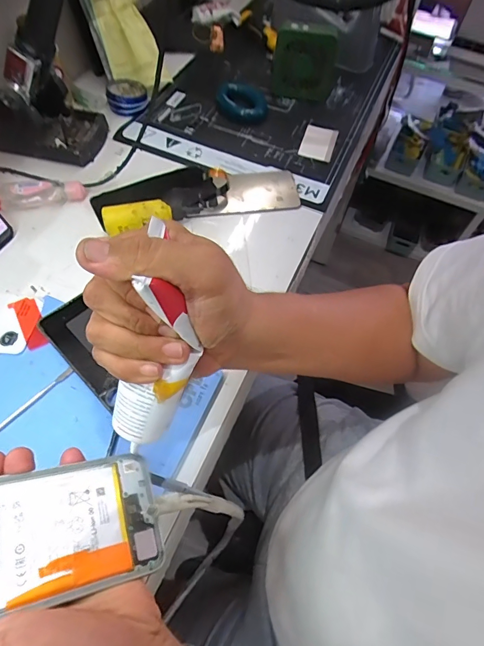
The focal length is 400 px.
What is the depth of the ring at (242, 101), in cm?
65.0
